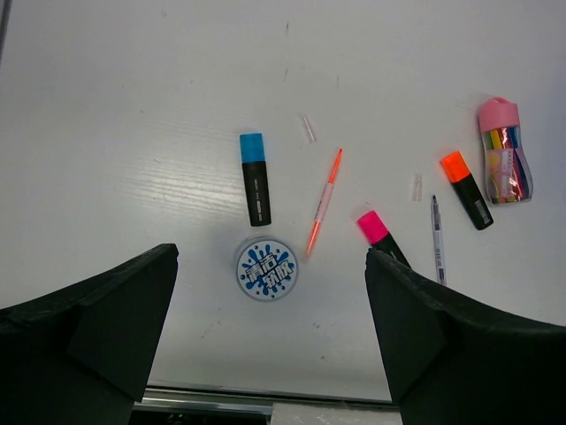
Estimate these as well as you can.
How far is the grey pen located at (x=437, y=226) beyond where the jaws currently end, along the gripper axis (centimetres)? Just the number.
18.9
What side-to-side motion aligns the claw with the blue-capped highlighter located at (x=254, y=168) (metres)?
left: 0.028
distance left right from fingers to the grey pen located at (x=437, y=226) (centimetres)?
right: 20.1
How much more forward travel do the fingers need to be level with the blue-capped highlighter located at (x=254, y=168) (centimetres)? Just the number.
20.7
